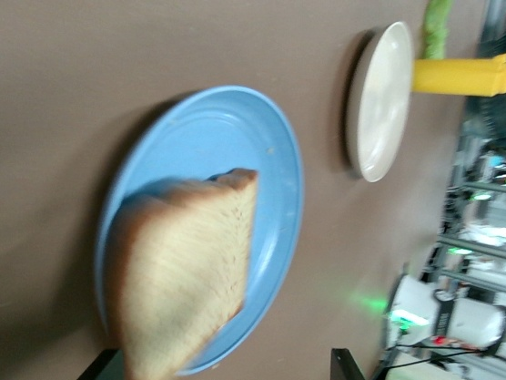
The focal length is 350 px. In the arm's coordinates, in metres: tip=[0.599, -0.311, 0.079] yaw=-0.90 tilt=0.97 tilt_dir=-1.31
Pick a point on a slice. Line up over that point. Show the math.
Slice: pixel (184, 273)
Spot straight below the gripper: (165, 320)
Offset right in the image ~ 0.019 m
Offset up in the image ~ 0.018 m
Image right, in the arm's axes = (cos(yaw), sin(yaw)) = (cos(-0.90), sin(-0.90)) = (0.622, -0.783)
Image up, in the arm's axes = (-sin(yaw), cos(yaw)) = (0.783, 0.622)
Move = offset right * image right + offset up * image up = 0.019 * (0.622, -0.783) + 0.018 * (0.783, 0.622) = (0.026, -0.004) m
New position = tip + move = (0.599, -0.311) + (0.026, -0.004) = (0.625, -0.315) m
Length of the move = sqrt(0.026**2 + (-0.004)**2) = 0.026 m
Lined up already (within 0.02 m)? 0.026 >= 0.02, so no
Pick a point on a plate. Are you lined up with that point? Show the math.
Plate: pixel (230, 127)
Spot straight below the gripper: (165, 320)
Offset right in the image ~ 0.103 m
Offset up in the image ~ 0.084 m
Image right, in the arm's axes = (cos(yaw), sin(yaw)) = (cos(-0.90), sin(-0.90)) = (0.622, -0.783)
Image up, in the arm's axes = (-sin(yaw), cos(yaw)) = (0.783, 0.622)
Move = offset right * image right + offset up * image up = 0.103 * (0.622, -0.783) + 0.084 * (0.783, 0.622) = (0.130, -0.028) m
New position = tip + move = (0.599, -0.311) + (0.130, -0.028) = (0.729, -0.339) m
Length of the move = sqrt(0.130**2 + (-0.028)**2) = 0.133 m
Lined up (within 0.02 m)? 0.133 >= 0.02, so no
